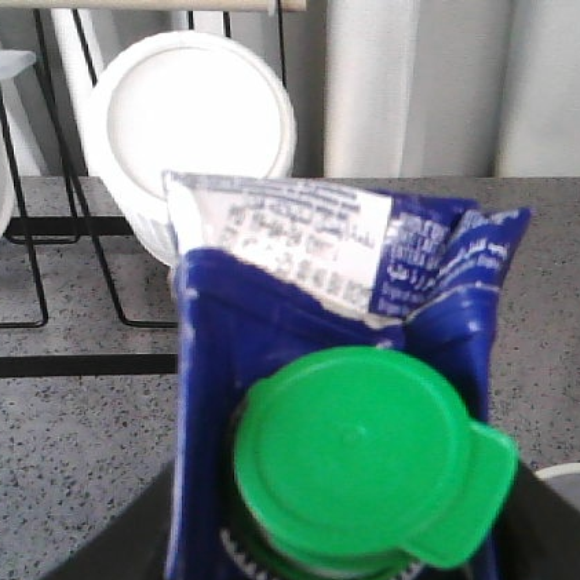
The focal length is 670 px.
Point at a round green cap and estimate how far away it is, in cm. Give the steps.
Position in the image: (361, 470)
Endpoints: (233, 471), (515, 471)
Apparent size = 515 - 233 = 282 px
True size ~ 3.3 cm
Depth = focal length * true size / apparent size = 670 * 3.3 / 282 = 7.8 cm
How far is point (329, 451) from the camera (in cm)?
7.9
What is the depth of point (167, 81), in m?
0.243
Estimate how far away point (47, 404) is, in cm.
33.4
